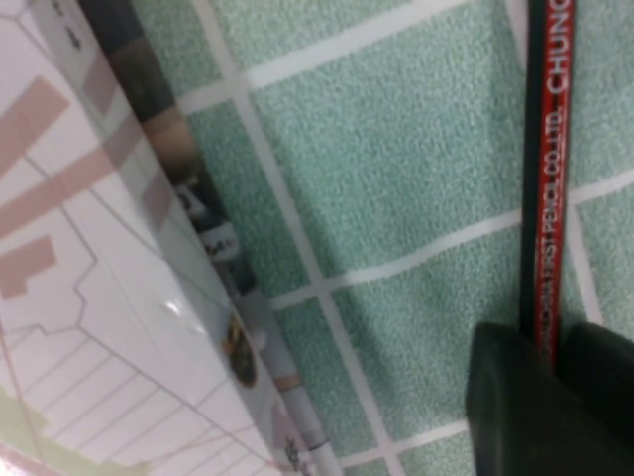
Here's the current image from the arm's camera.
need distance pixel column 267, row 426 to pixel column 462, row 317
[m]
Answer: 0.04 m
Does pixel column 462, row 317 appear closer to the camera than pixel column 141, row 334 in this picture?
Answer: no
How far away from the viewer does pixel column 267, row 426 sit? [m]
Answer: 0.11 m
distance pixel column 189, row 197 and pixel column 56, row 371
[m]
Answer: 0.03 m
